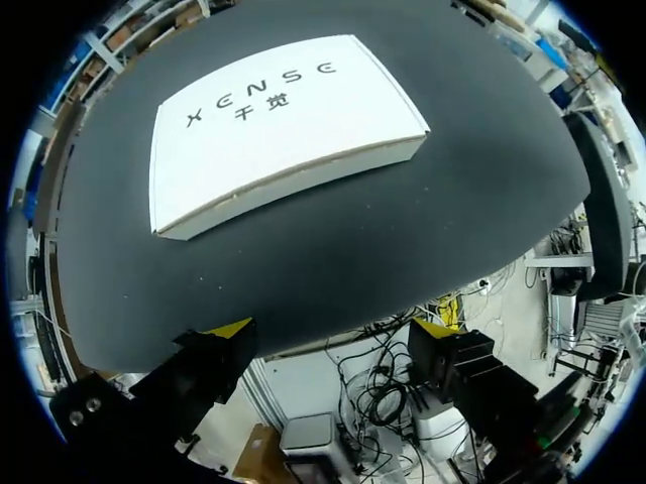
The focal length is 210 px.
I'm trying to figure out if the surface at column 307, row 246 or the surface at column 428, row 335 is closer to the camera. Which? The surface at column 428, row 335 is in front.
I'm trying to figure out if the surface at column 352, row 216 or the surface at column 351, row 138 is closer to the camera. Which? The surface at column 351, row 138 is in front.
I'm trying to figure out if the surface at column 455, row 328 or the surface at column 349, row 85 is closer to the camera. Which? The surface at column 349, row 85 is in front.
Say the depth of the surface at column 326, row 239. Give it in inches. It's 5.8 inches away.
